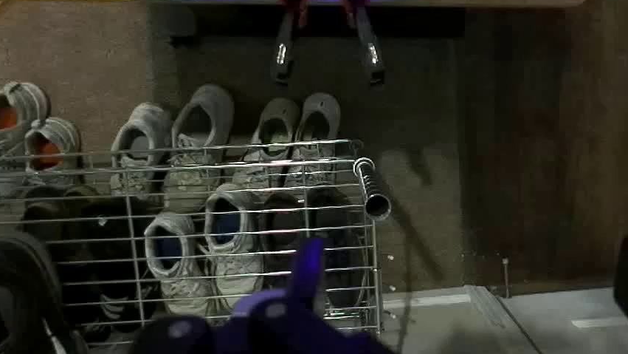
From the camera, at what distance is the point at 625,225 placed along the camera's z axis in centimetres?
148.2

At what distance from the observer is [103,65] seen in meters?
1.46

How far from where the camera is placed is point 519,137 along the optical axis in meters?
1.47

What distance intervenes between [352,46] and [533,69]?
0.50 m

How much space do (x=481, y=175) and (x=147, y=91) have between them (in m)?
0.92

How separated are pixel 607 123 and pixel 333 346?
159.6 cm

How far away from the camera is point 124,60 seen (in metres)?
1.46

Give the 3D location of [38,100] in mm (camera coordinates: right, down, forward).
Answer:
(-684, -187, 1456)

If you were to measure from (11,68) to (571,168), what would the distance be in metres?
1.50

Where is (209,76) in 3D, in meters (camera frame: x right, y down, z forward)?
(-0.263, -0.256, 1.449)

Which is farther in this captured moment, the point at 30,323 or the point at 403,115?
the point at 403,115

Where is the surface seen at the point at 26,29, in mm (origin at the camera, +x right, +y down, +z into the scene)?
(-707, -361, 1459)

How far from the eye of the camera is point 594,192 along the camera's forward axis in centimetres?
147.7

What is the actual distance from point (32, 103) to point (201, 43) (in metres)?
0.44

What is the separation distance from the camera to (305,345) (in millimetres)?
103

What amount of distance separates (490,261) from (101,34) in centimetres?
119.8

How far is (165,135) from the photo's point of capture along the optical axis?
1.44 metres

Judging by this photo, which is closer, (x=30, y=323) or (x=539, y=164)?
(x=30, y=323)

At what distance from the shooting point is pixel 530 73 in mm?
1452

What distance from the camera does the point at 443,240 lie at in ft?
4.97
